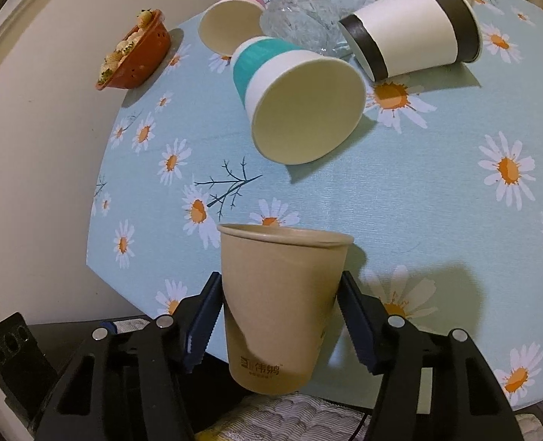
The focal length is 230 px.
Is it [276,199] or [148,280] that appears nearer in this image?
[276,199]

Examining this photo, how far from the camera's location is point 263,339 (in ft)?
0.307

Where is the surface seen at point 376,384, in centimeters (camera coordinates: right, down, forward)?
(6.9, 11.0, 11.5)

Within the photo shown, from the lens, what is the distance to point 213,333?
17.8 cm

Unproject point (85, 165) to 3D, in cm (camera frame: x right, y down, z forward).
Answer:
(-53.8, -15.8, 50.1)

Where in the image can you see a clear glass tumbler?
[304, 20]

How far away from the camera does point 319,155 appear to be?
5.99 inches

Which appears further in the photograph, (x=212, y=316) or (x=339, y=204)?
(x=339, y=204)

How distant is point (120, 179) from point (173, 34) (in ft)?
1.027

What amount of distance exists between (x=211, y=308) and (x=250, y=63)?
0.454 feet

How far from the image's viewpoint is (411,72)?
5.10 inches

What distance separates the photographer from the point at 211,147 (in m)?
0.207

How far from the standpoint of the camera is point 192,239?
0.202m

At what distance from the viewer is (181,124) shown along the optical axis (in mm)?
237

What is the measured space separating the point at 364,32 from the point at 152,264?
278 mm

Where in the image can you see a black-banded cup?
[414, 39]

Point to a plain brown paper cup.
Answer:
[281,308]

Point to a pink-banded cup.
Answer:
[228,20]

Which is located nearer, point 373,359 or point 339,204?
point 373,359

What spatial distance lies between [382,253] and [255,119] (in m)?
0.106

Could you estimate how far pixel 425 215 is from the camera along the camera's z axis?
0.393 ft

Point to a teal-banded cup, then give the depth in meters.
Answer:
(301, 100), 0.107 meters
